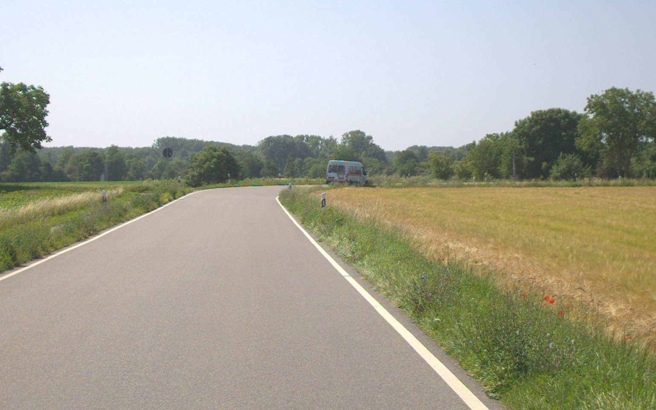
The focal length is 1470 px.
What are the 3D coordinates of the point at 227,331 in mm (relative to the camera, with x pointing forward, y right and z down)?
(14383, -989, 1229)

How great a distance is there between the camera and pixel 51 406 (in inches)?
383

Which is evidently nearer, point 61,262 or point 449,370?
point 449,370

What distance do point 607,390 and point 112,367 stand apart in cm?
450

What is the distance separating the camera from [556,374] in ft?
31.8

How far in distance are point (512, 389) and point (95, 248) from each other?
2136 centimetres

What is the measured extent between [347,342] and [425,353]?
3.54ft

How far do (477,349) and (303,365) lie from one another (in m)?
1.47

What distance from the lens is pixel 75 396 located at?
33.2 ft

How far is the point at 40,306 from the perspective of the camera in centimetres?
1756

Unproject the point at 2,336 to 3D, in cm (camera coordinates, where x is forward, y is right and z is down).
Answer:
(1415, -315, 127)

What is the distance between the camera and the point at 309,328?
582 inches

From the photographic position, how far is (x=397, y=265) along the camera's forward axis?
22.5 meters

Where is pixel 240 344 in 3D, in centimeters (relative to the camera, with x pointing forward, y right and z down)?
(1335, -80, 126)

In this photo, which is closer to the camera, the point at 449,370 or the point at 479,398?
the point at 479,398

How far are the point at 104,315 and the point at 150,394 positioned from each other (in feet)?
19.8

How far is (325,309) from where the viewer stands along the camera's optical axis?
56.2 feet

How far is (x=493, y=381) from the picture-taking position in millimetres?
11099

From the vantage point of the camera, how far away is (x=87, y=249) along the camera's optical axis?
30825mm

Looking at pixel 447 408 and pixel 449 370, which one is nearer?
pixel 447 408

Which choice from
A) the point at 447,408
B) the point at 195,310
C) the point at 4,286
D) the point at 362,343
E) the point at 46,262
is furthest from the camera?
the point at 46,262

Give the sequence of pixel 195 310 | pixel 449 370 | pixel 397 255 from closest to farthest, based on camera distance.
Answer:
1. pixel 449 370
2. pixel 195 310
3. pixel 397 255

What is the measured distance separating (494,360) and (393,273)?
34.9 feet
